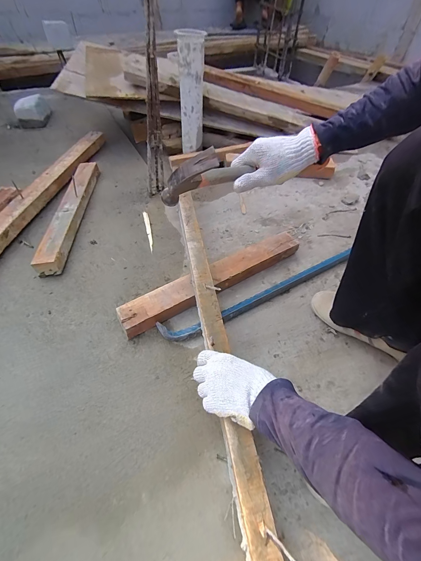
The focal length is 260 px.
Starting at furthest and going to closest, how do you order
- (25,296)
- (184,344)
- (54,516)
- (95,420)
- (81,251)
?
(81,251)
(25,296)
(184,344)
(95,420)
(54,516)

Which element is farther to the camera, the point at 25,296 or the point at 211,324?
the point at 25,296

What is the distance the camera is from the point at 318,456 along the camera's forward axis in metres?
0.274

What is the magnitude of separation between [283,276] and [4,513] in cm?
65.7

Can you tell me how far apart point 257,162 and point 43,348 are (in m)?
0.540

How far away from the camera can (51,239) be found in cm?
66.0

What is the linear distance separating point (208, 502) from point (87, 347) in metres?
0.343

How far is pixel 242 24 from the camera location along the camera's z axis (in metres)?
2.051

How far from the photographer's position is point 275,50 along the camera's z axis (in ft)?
5.579

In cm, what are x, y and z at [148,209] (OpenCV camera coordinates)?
(-18.8, -21.6, 80.6)

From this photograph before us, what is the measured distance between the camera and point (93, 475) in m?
0.403

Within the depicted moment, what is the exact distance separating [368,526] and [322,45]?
2.893 m

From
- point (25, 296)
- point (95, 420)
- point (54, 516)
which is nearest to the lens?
point (54, 516)

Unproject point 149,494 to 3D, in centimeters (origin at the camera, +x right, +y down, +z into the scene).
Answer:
(-9.0, 31.5, 38.9)

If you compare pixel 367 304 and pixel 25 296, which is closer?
pixel 367 304

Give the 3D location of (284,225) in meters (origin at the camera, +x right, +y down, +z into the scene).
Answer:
(0.221, -0.165, 0.789)

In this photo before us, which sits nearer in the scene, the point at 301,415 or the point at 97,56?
the point at 301,415

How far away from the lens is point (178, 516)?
0.374 meters

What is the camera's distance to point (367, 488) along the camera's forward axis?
230 millimetres

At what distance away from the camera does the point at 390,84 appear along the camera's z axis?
37.3 centimetres

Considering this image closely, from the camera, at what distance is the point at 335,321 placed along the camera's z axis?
1.746 ft

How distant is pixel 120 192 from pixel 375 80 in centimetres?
185.8

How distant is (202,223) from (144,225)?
0.169m
